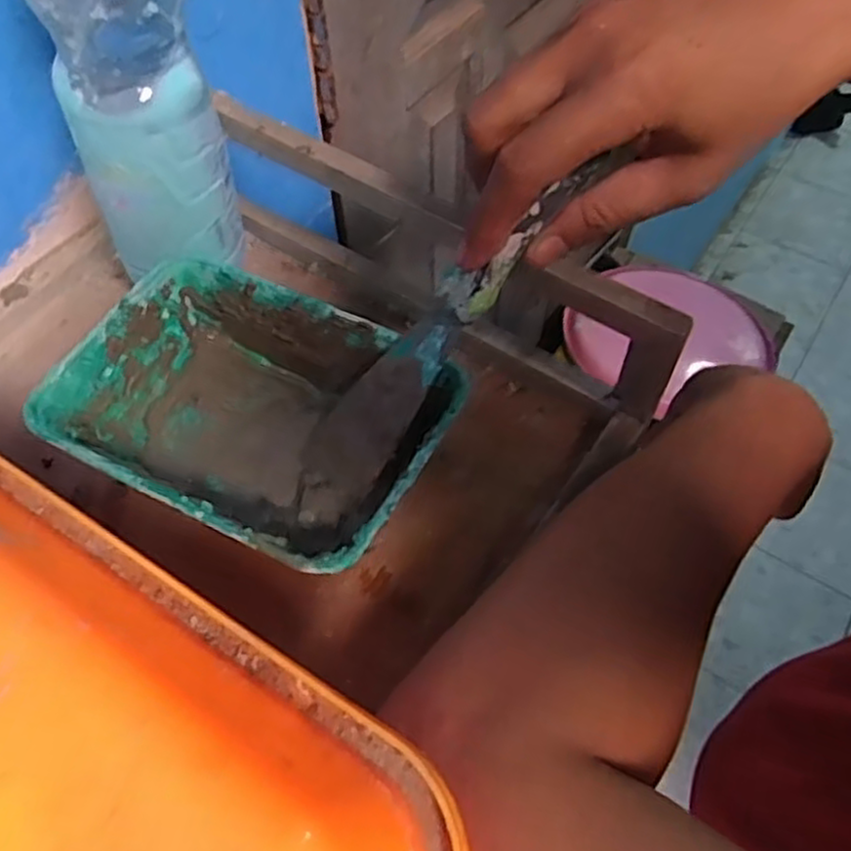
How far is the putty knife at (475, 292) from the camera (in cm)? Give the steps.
Edges: (606, 152), (335, 492)
Physical size across the view: about 18.1 cm
Apparent size = sqrt((606 - 335)^2 + (492 - 152)^2) = 435 px
Focal length: about 730 px
Distance = focal length * physical size / apparent size = 730 * 18.1 / 435 = 30.4 cm
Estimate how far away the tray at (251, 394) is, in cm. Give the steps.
Edges: (95, 326), (412, 485)
Physical size across the view: about 15.9 cm
Apparent size = sqrt((412 - 95)^2 + (485 - 326)^2) = 355 px
Distance = focal length * physical size / apparent size = 730 * 15.9 / 355 = 32.7 cm
